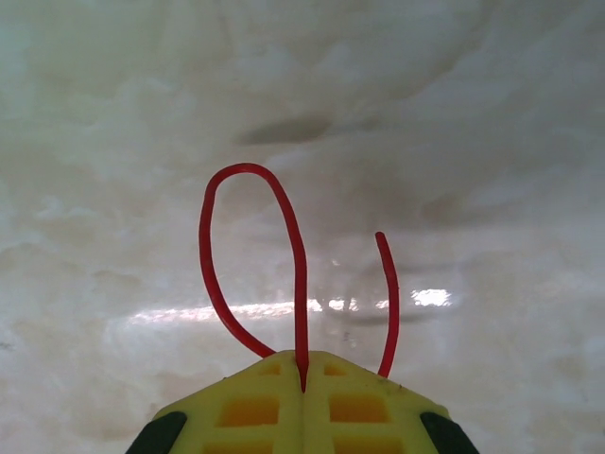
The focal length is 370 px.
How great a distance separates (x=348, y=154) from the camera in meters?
0.12

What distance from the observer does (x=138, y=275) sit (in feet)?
0.47

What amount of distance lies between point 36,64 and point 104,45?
25 mm

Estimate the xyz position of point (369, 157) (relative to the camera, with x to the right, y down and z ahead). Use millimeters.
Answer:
(21, -23, 119)

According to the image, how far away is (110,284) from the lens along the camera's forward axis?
0.14 meters

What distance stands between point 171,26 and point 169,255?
7.6 cm

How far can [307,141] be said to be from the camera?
11.9 centimetres

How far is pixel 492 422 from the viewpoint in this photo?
5.76 inches

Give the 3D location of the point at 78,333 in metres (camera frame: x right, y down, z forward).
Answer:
(-0.093, 0.043, 0.153)

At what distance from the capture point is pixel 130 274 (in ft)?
0.47

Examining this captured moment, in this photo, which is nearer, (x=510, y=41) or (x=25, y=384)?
(x=510, y=41)

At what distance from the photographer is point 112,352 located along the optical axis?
155 millimetres

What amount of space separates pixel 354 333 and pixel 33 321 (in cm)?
13.3

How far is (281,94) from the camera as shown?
0.379 ft
